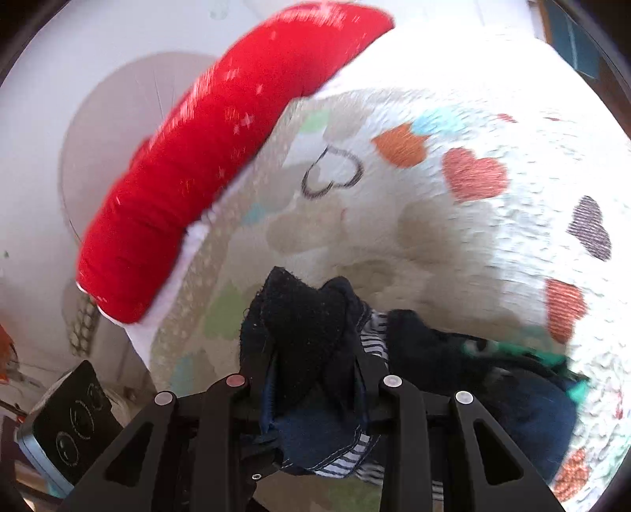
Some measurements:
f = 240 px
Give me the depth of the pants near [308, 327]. 95 millimeters.
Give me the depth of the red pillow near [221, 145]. 414 millimeters.
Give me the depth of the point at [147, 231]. 386 millimeters.
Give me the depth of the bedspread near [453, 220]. 217 millimeters.
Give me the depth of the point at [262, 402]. 69 millimeters.
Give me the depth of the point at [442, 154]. 254 millimeters.
